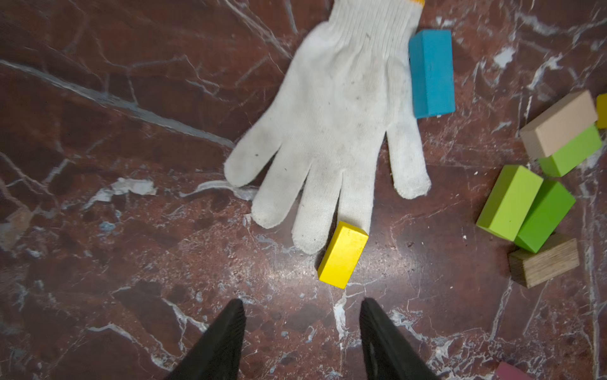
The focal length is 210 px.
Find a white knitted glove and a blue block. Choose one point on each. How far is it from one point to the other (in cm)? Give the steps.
White knitted glove: pixel (342, 100), depth ~ 17.4 cm
Blue block: pixel (431, 53), depth ~ 16.5 cm
Gap in the image plane ~ 7.4 cm
Depth gap = 17.4 - 16.5 = 0.9 cm
Straight-line distance = sqrt(gap in the image plane**2 + depth gap**2) = sqrt(7.4**2 + 0.9**2) = 7.5 cm
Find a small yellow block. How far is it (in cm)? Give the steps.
Location: (348, 240)
Edges: (329, 284), (354, 226)
Apparent span = sqrt((354 - 329)**2 + (284 - 226)**2) = 63 px
Physical span ~ 5.1 cm
Distance from the camera = focal length * physical span / apparent span = 210 * 5.1 / 63 = 17.0 cm
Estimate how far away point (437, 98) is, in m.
0.170
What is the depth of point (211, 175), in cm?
17.3
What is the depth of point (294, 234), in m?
0.184
